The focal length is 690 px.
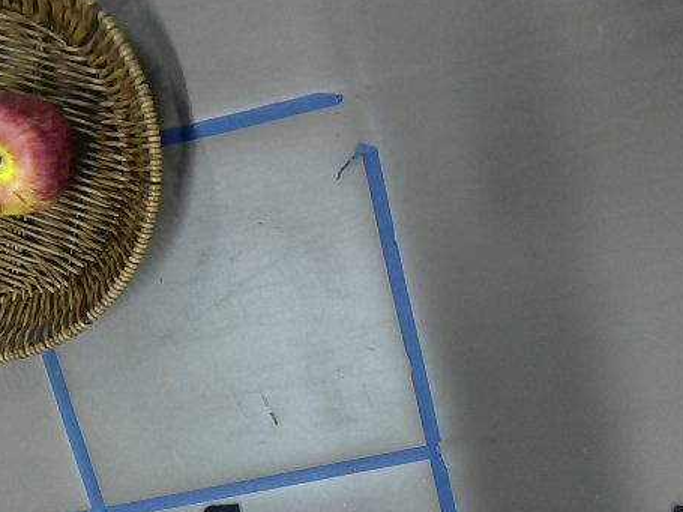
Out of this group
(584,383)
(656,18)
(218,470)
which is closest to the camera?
(656,18)

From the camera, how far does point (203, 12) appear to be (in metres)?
0.423

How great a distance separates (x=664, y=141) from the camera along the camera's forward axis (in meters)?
0.406

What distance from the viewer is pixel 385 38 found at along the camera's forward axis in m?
0.414

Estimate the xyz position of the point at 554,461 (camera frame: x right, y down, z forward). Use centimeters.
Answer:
(13.9, 13.4, 43.9)

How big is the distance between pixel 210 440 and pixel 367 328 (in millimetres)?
130

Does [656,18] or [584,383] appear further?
[584,383]

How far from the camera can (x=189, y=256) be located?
445 millimetres

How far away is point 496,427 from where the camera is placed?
1.444 ft

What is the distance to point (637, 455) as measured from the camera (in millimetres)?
433

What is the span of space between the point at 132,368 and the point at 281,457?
0.113 meters

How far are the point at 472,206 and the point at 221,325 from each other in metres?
0.175

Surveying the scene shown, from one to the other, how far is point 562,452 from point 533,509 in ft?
0.144

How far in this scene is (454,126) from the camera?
417 mm

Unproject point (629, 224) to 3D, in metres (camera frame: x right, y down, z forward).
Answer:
(0.175, -0.019, 0.414)

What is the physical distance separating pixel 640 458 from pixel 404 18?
31.3 cm

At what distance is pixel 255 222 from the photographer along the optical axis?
43.7 centimetres

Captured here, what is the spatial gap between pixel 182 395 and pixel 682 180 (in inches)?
13.44

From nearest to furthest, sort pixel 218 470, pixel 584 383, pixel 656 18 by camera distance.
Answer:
pixel 656 18 < pixel 584 383 < pixel 218 470

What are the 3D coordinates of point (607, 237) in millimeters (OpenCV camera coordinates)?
(162, -11, 417)

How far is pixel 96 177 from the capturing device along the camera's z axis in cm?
43.9

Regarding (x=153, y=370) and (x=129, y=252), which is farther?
(x=153, y=370)

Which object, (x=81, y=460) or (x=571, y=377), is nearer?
(x=571, y=377)
